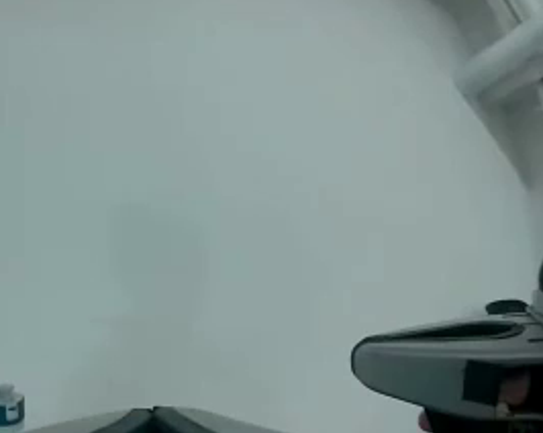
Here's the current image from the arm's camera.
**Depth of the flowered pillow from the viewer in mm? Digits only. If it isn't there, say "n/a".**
n/a

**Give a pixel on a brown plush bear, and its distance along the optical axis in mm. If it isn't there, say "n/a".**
n/a

